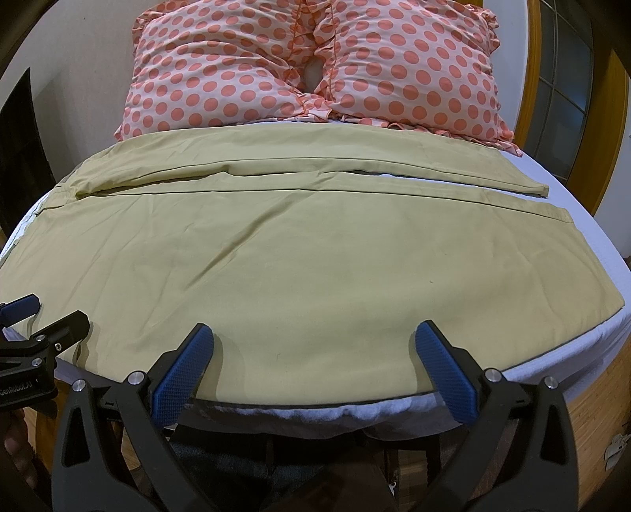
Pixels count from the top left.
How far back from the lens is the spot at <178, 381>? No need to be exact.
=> approx. 69 millimeters
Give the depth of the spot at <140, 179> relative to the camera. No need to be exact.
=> approx. 232 millimeters
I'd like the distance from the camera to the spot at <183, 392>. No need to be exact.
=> approx. 70 millimeters
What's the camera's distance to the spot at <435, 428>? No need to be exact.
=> approx. 92 millimeters
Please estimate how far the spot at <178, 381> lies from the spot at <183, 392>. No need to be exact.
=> approx. 5 millimeters
